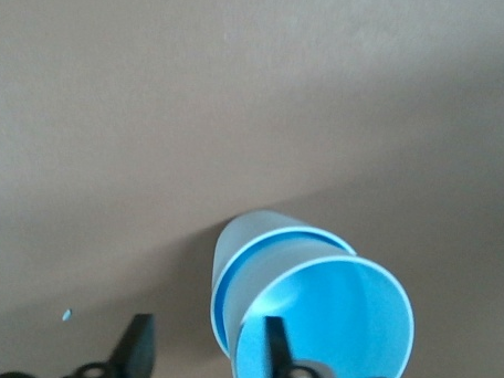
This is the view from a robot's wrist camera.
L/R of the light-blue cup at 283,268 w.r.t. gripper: Right.
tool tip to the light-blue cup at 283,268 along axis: 5 millimeters.
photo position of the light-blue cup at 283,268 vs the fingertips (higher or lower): Higher.
